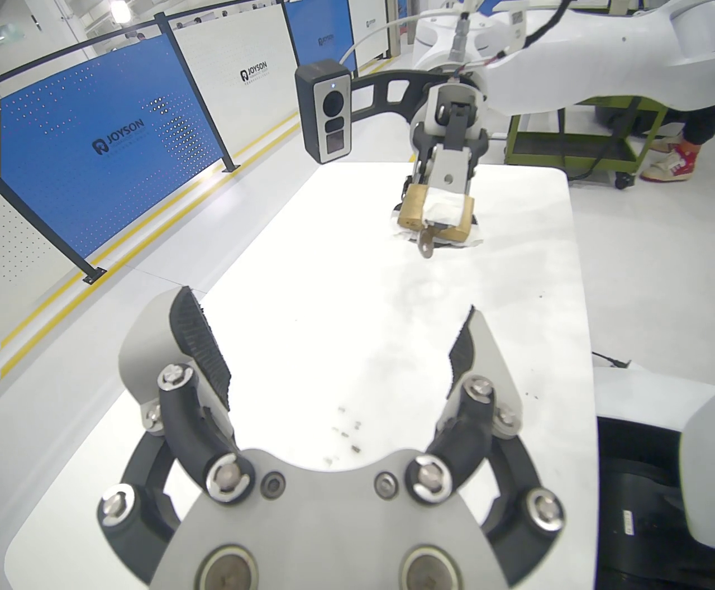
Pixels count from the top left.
Operator: What's nearer the camera in this picture, the blue fence panel seen at (119, 145) or the white panel seen at (255, 72)? Answer in a sentence.
Robot: In this photo, of the blue fence panel seen at (119, 145) and the white panel seen at (255, 72), the one closer to the camera is the blue fence panel.
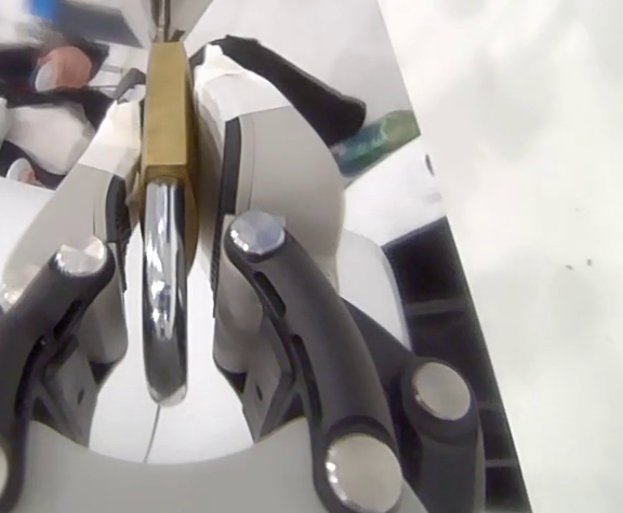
Operator: What's nearer the camera in this picture, point (282, 37) or point (380, 321)? Answer in a sentence.
Robot: In this photo, of point (282, 37) and point (380, 321), the one closer to the camera is point (380, 321).
